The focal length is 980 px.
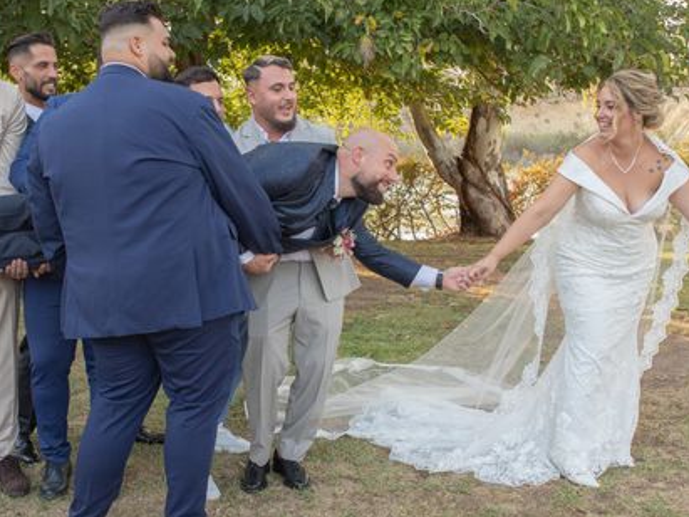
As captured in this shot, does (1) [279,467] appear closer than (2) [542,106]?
Yes

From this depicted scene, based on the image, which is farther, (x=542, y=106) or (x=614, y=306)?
(x=542, y=106)

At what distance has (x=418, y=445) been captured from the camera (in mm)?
5272

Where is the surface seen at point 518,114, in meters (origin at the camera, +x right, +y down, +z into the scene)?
(10.27, -8.46, 57.95)

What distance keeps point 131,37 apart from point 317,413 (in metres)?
2.02

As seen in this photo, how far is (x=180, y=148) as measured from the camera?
3.41 metres

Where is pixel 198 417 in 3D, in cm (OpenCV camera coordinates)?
(-56, 60, 374)

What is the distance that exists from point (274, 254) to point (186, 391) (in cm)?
72

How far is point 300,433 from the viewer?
4701 mm

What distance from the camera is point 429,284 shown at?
472 cm

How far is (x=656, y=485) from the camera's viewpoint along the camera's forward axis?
4867 millimetres

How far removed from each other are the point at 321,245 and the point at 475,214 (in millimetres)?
12893

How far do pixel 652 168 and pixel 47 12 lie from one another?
182 inches

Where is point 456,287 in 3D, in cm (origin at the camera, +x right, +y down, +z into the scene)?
(54, 14, 472)

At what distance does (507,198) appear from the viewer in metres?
17.4

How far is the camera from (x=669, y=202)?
5212 millimetres

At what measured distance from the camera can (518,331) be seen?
5694mm

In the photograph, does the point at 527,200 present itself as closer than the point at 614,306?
No

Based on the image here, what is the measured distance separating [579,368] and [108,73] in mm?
2898

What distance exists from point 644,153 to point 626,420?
54.7 inches

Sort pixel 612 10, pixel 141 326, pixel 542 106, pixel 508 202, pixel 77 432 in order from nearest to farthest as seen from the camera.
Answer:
pixel 141 326
pixel 77 432
pixel 612 10
pixel 508 202
pixel 542 106

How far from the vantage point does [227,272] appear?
3.61 m

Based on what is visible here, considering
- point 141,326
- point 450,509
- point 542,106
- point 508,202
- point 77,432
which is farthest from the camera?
point 542,106
